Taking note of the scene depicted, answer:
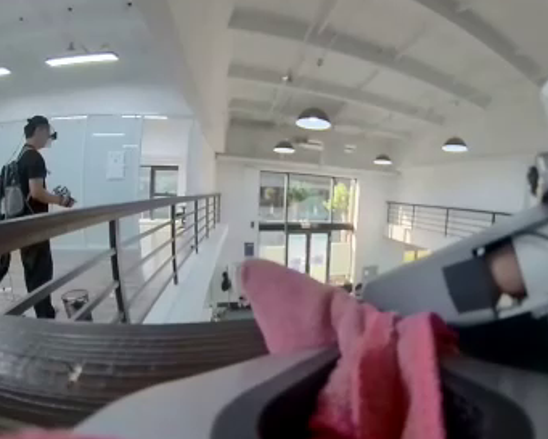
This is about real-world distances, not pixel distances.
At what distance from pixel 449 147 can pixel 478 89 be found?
5.151 ft

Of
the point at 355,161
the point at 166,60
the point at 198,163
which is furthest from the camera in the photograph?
the point at 355,161

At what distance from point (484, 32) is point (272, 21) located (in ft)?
9.959

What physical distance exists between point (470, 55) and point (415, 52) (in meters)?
0.935

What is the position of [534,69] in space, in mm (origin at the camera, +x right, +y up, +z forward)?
(4039, 2678, 2056)

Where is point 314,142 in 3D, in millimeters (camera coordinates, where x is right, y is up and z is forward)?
(970, 2019, 6116)

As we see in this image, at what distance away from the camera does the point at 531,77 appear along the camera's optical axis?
2.137 m

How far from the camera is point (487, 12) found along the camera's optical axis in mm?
1629

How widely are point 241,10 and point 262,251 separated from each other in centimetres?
614.0

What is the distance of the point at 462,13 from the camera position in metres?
1.864

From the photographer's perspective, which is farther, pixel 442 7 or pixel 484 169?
pixel 484 169

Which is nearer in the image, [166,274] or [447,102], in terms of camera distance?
[166,274]

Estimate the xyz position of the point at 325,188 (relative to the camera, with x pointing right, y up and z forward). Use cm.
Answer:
(161.2, 99.9, 764.9)

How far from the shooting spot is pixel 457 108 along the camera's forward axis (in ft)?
14.231

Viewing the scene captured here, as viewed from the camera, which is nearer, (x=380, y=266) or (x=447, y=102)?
(x=447, y=102)

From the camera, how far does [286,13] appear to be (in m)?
2.884

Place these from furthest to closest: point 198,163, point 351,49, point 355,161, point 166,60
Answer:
point 355,161
point 198,163
point 351,49
point 166,60

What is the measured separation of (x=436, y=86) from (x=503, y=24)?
177.8 cm

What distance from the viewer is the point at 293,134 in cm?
685.3

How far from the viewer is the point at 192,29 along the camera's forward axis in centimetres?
167.9

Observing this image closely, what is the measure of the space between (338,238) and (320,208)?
3.994 feet

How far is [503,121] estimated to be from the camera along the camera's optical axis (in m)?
3.285

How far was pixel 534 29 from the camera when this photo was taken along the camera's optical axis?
1415 millimetres
